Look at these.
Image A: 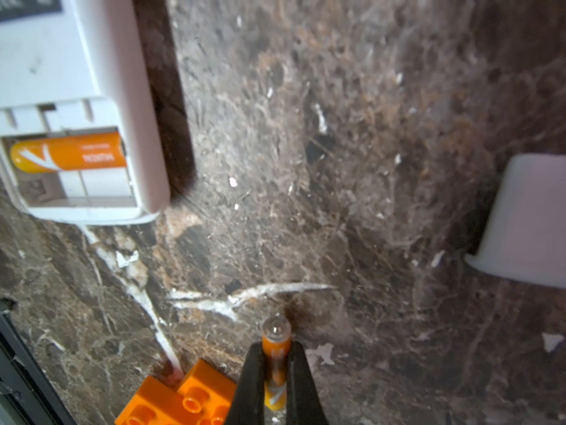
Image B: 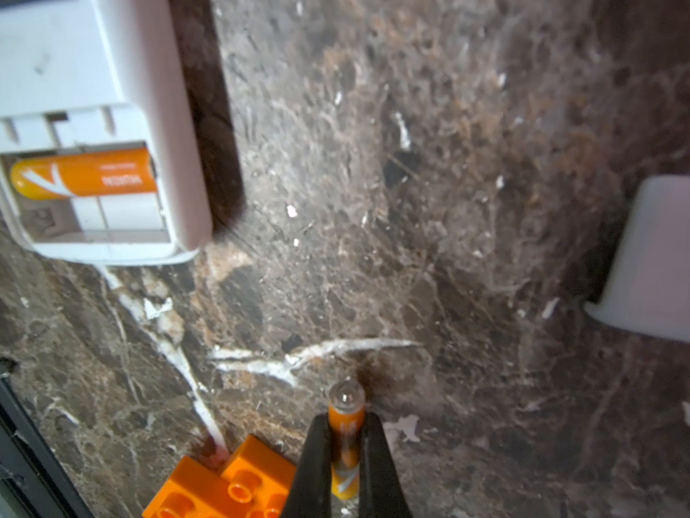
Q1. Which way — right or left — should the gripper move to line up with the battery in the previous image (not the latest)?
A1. left

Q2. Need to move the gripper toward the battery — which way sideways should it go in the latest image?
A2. left

